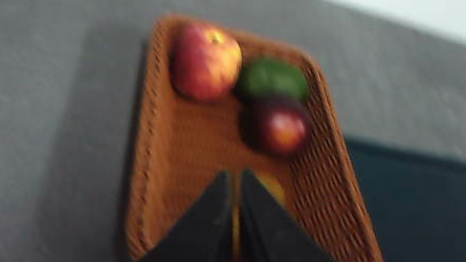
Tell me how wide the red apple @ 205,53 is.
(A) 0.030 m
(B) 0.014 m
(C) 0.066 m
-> C
